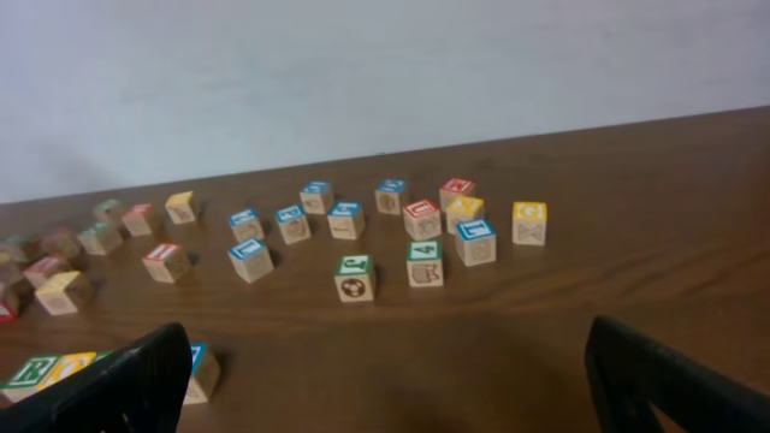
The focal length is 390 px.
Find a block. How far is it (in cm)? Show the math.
Pixel: (421, 212)
Endpoints: (404, 221), (439, 217)
Size in the image = √((439 - 404)² + (221 - 217)²) = 35 px
Real size ≈ 3.6 cm
Distance from the camera = focal length · real size / size in the image = 390 · 3.6 / 35 = 40.1 cm
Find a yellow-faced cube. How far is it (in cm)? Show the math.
Pixel: (181, 203)
Endpoints: (168, 211), (196, 205)
Size in the image = √((196 - 168)² + (211 - 205)²) = 29 px
Real size ≈ 3.6 cm
Distance from the camera = focal length · real size / size in the image = 390 · 3.6 / 29 = 48.4 cm
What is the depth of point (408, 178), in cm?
53.7
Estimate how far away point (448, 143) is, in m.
0.616
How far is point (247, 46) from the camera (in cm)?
54.5
